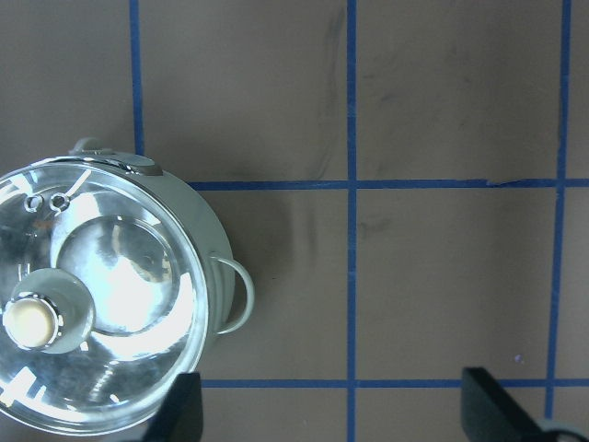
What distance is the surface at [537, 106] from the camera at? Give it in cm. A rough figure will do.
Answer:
Around 47 cm.
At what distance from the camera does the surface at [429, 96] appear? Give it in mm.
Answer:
It's 470 mm away.
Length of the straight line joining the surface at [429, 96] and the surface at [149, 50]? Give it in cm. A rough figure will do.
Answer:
Roughly 31 cm in a straight line.
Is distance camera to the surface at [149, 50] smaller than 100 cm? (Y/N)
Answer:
Y
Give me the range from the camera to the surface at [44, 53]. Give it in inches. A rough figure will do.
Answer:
Maybe 19 in.
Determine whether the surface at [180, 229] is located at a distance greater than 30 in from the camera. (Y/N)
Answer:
N
